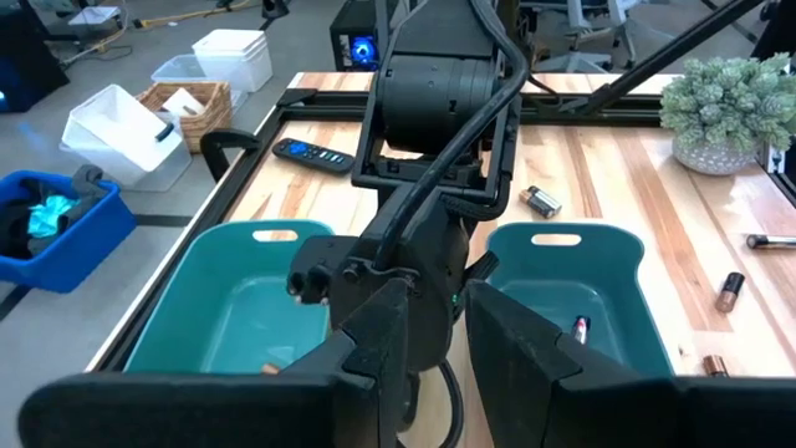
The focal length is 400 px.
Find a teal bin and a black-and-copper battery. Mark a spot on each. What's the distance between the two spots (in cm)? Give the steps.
Teal bin: pixel (228, 325), depth ≈ 41.9 cm
Black-and-copper battery: pixel (540, 200), depth ≈ 51.4 cm
Difference in the image plane ≈ 38.3 cm
Depth difference = 51.4 - 41.9 = 9.5 cm
Straight-line distance = √(difference in the image plane² + depth difference²) = √(38.3² + 9.5²) = 39.5 cm
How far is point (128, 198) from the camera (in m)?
2.024
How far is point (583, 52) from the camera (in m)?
2.491
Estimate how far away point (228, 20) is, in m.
3.656
